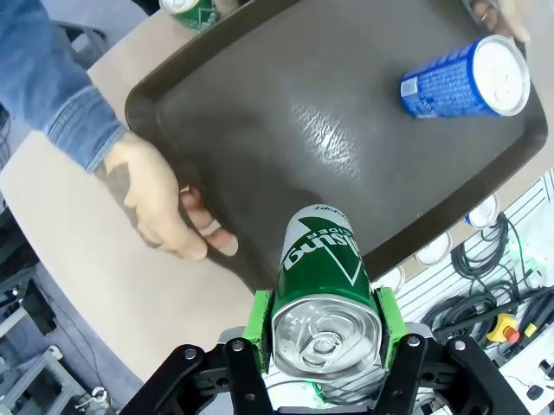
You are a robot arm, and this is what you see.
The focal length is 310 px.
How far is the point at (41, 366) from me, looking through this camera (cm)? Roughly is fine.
about 145 centimeters

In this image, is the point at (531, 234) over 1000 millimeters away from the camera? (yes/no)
no

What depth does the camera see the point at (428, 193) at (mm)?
about 293 millimeters

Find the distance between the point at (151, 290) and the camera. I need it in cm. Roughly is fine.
about 51 centimeters

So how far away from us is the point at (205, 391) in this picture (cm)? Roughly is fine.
about 10 centimeters

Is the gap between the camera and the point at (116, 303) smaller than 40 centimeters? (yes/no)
no

